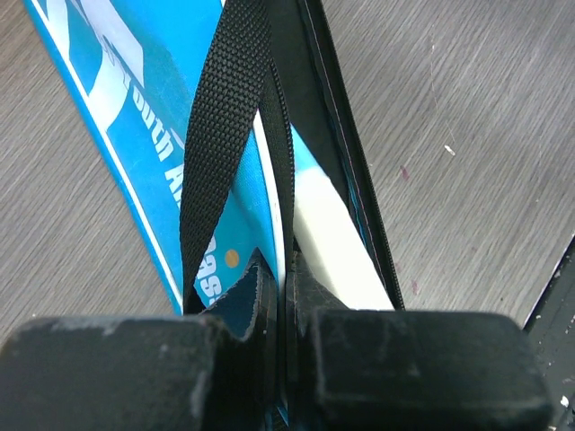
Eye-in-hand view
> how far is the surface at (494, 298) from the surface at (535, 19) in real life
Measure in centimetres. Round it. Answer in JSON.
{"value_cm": 20}
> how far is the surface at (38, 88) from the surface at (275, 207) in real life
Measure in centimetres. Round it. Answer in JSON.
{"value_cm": 22}
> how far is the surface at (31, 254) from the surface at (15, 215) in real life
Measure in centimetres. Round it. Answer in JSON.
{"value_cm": 3}
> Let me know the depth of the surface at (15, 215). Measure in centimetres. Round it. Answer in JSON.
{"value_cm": 22}
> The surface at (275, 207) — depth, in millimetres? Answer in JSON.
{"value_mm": 119}
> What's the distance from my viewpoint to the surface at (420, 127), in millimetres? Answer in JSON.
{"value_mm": 235}
